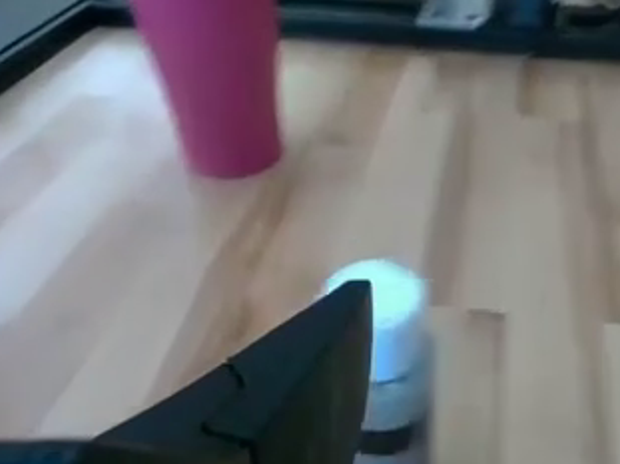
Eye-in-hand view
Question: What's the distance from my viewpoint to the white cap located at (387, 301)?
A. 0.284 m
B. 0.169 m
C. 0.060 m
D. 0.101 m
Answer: B

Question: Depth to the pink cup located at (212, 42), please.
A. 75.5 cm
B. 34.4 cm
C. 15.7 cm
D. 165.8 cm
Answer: B

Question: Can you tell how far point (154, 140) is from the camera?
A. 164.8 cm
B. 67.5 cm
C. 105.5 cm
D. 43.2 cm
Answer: D

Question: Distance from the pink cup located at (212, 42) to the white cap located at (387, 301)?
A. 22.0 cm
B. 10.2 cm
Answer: A

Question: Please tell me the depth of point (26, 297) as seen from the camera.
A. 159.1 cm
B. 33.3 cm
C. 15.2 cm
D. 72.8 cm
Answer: B

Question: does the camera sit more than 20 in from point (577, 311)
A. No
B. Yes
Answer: A

